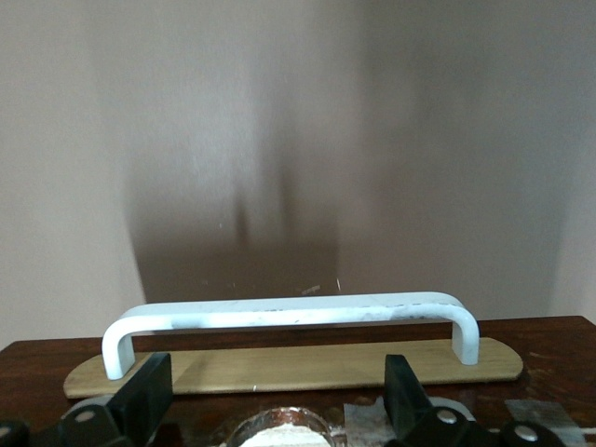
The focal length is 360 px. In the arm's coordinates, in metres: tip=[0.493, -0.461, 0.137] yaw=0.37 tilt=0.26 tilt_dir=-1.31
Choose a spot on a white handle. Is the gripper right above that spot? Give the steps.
White handle: at (419, 304)
Where the gripper would land: (278, 364)
Gap right in the picture ~ 0.061 m
Gap up in the picture ~ 0.030 m
Picture right, in the arm's axes = (cos(yaw), sin(yaw)) = (cos(0.37), sin(0.37)) = (0.932, 0.362)
Picture up, in the arm's axes = (-sin(yaw), cos(yaw)) = (-0.362, 0.932)
Move = gap right * picture right + gap up * picture up = 0.061 * (0.932, 0.362) + 0.030 * (-0.362, 0.932) = (0.046, 0.050) m
Target = tip + move = (0.493, -0.461) + (0.046, 0.050) = (0.539, -0.411) m
Length of the move = sqrt(0.046**2 + 0.050**2) = 0.068 m
Lined up (within 0.02 m)? 0.068 >= 0.02, so no
